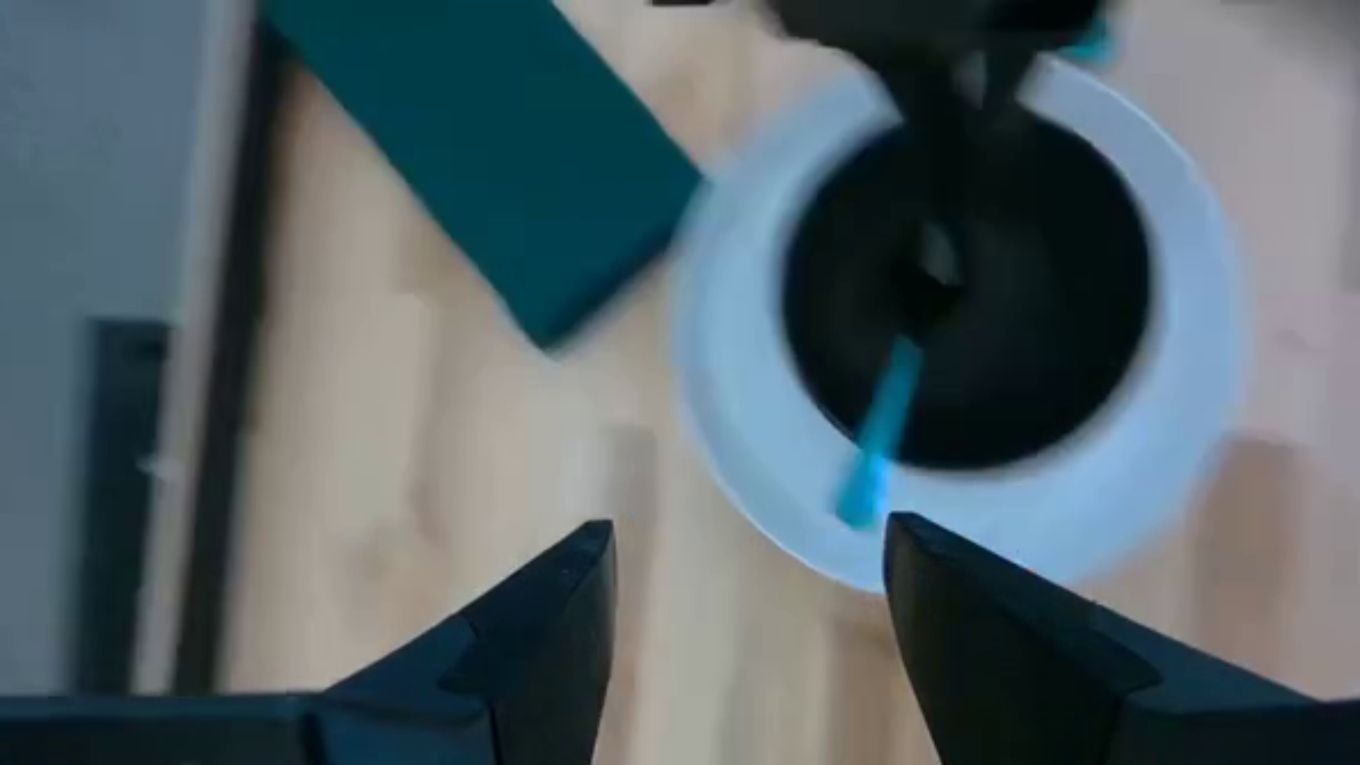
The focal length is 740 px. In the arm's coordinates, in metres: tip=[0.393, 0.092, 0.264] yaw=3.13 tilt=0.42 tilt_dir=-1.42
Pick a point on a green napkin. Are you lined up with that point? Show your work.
Green napkin: pixel (525, 145)
Where the gripper would land: (739, 496)
Gap right in the picture ≈ -0.107 m
Gap up in the picture ≈ 0.177 m
Picture right, in the arm's axes = (cos(yaw), sin(yaw)) = (cos(3.13), sin(3.13)) = (-1.000, 0.012)
Picture up, in the arm's axes = (-sin(yaw), cos(yaw)) = (-0.012, -1.000)
Move = gap right × picture right + gap up × picture up = -0.107 × (-1.000, 0.012) + 0.177 × (-0.012, -1.000) = (0.105, -0.178) m
Goal = tip + move = (0.393, 0.092) + (0.105, -0.178) = (0.498, -0.086) m
Length of the move = √(0.105² + (-0.178)²) = 0.207 m
Lined up (within 0.02 m)? 0.207 ≥ 0.02, so no
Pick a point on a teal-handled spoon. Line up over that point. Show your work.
Teal-handled spoon: pixel (891, 390)
Where the gripper would land: (739, 496)
Gap right in the picture ≈ 0.067 m
Gap up in the picture ≈ 0.047 m
Picture right, in the arm's axes = (cos(yaw), sin(yaw)) = (cos(3.13), sin(3.13)) = (-1.000, 0.012)
Picture up, in the arm's axes = (-sin(yaw), cos(yaw)) = (-0.012, -1.000)
Move = gap right × picture right + gap up × picture up = 0.067 × (-1.000, 0.012) + 0.047 × (-0.012, -1.000) = (-0.068, -0.046) m
Goal = tip + move = (0.393, 0.092) + (-0.068, -0.046) = (0.325, 0.046) m
Length of the move = √((-0.068)² + (-0.046)²) = 0.082 m
Lined up before moving (within 0.02 m)? 0.082 ≥ 0.02, so no
